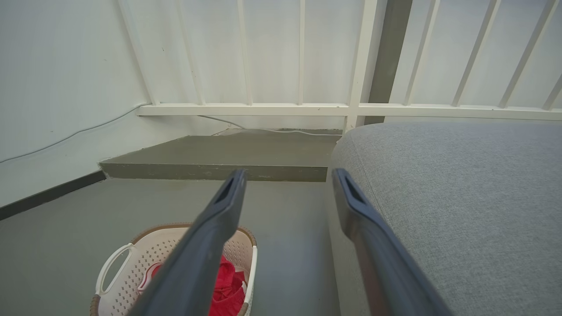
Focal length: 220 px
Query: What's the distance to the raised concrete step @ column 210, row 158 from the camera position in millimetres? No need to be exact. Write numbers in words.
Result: Eight hundred sixty-nine millimetres.
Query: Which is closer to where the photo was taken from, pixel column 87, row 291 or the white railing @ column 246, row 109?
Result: Pixel column 87, row 291.
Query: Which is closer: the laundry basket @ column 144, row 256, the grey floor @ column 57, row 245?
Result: The laundry basket.
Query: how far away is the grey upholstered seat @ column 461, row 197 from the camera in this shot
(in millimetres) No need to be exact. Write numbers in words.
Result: Two hundred sixty-nine millimetres.
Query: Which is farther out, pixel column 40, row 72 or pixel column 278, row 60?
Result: Pixel column 278, row 60.
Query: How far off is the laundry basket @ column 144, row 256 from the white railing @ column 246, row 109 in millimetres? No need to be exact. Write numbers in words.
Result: Five hundred seventy-four millimetres.
